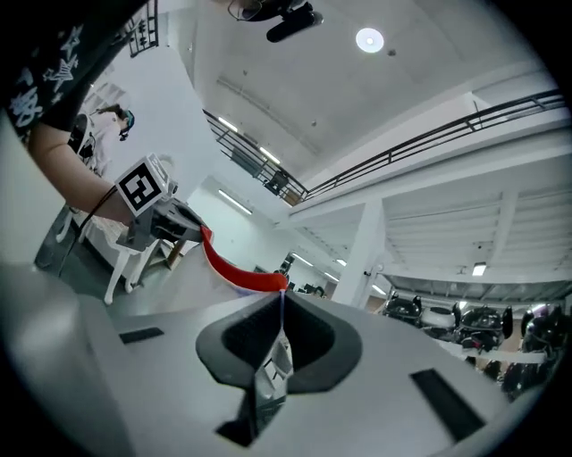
Input: Work out how much farther the spot at pixel (303, 177) lies from the camera than the spot at pixel (248, 242) does.
A: 1.50 meters B: 0.94 meters
Output: A
Input: Estimate depth: the spot at pixel (253, 179).
A: 1.78 meters B: 3.42 meters
Output: B
Input: Judge whether the spot at pixel (232, 207) lies more than 3 meters away from the camera.
A: No B: Yes
Output: B
Input: Find the distance between the spot at pixel (275, 234) and the camera.
A: 0.54 meters B: 2.30 meters C: 4.76 meters D: 1.11 meters
Output: C
Input: What depth does the camera see the spot at pixel (280, 196) at?
A: 3.99 meters B: 1.85 meters
Output: A
Input: Next, the distance between the spot at pixel (198, 240) and the spot at pixel (253, 179).
A: 2.29 meters B: 3.50 meters
Output: B
Input: Tell me how far into the scene the spot at pixel (198, 240) sits, measured from the camera.
A: 0.23 meters B: 0.06 meters C: 0.12 meters
Output: A
Input: Please estimate how far the spot at pixel (303, 177) lies from the spot at pixel (232, 207).
A: 0.63 meters B: 3.36 meters C: 1.10 meters D: 1.92 meters
Output: B
